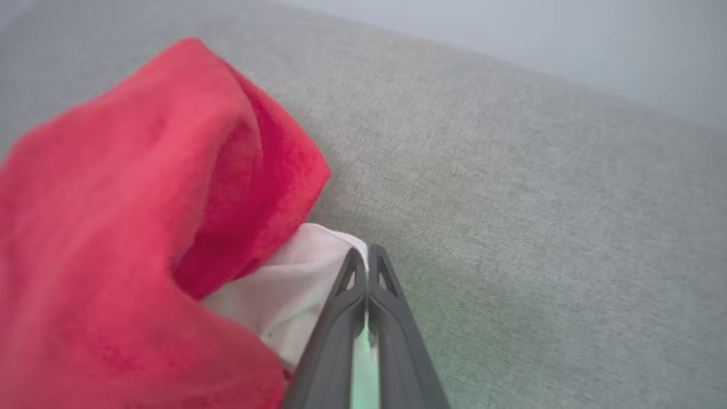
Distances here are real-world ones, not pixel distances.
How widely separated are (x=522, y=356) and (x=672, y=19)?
0.367 metres

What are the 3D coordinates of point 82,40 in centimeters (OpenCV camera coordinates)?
(-30.4, -17.6, 28.7)

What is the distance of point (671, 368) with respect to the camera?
0.134 m

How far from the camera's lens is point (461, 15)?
341 millimetres

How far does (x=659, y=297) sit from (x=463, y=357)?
11.4cm

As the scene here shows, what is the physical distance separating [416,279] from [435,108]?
0.124 metres

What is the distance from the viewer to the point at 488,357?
0.461 ft

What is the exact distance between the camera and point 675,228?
16.2 cm

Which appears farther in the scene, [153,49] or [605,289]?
[153,49]

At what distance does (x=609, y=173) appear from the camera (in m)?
0.179

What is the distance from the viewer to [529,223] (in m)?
0.166

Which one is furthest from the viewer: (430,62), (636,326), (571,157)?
(430,62)

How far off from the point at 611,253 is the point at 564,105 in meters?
0.112

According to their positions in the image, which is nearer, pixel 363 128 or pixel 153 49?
pixel 363 128

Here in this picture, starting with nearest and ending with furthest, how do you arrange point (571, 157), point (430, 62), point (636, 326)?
1. point (636, 326)
2. point (571, 157)
3. point (430, 62)

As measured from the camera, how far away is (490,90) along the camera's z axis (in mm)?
214

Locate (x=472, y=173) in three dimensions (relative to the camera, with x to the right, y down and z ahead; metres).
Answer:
(0.070, -0.019, 0.181)

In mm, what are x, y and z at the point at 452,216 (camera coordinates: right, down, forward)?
(54, 8, 169)

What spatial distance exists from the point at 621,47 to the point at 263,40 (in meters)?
0.378

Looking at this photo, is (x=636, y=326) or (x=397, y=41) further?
(x=397, y=41)

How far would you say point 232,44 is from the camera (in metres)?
0.256

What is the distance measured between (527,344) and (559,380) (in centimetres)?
2.1

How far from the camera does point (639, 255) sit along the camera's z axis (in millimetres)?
156
